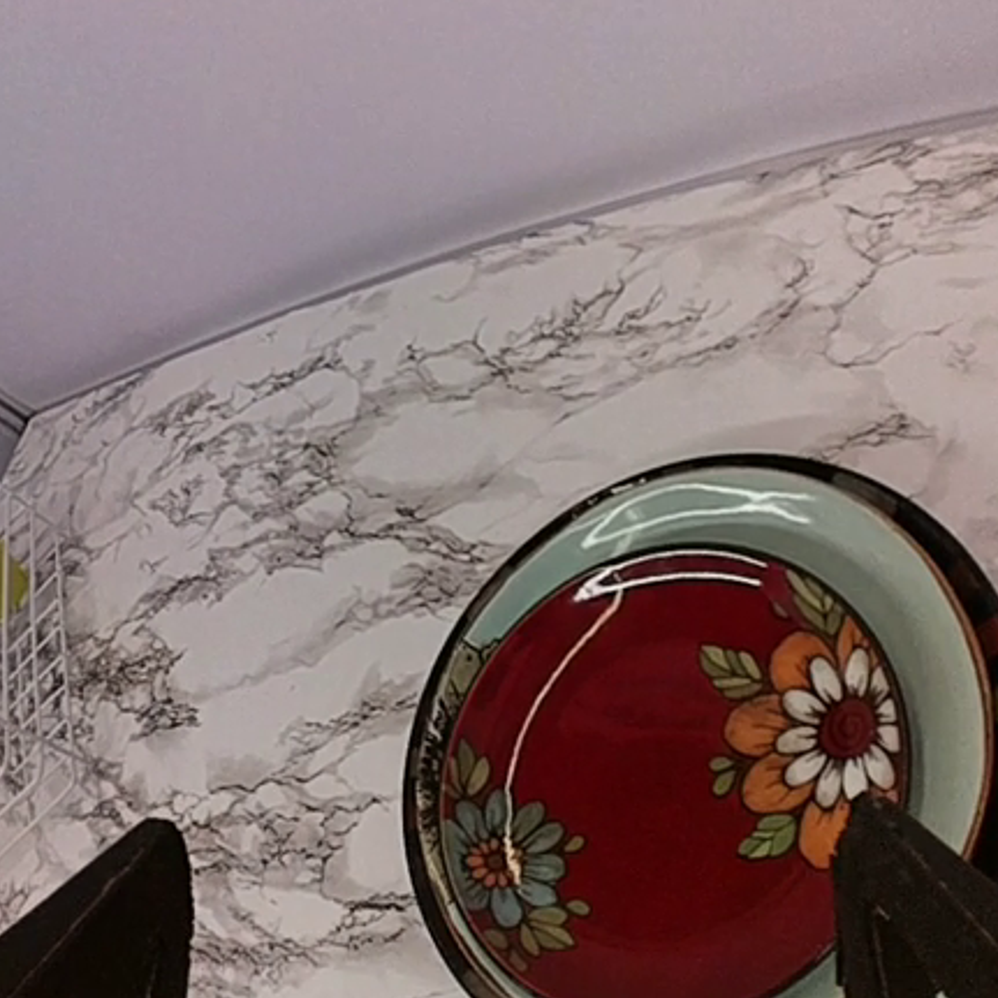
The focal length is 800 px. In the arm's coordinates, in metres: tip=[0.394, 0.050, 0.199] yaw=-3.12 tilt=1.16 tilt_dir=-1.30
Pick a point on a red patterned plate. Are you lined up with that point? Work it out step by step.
Red patterned plate: at (670, 737)
Going straight down, the gripper lands at: (762, 907)
Error right in the picture ≈ -0.025 m
Error up in the picture ≈ 0.061 m
Picture right, in the arm's axes = (cos(yaw), sin(yaw)) = (cos(-3.12), sin(-3.12)) = (-1.000, -0.022)
Picture up, in the arm's axes = (-sin(yaw), cos(yaw)) = (0.022, -1.000)
Move = error right × picture right + error up × picture up = -0.025 × (-1.000, -0.022) + 0.061 × (0.022, -1.000) = (0.026, -0.060) m
Goal = tip + move = (0.394, 0.050) + (0.026, -0.060) = (0.420, -0.010) m
Length of the move = √(0.026² + (-0.060)²) = 0.065 m
Lined up (within 0.02 m)? 0.065 ≥ 0.02, so no
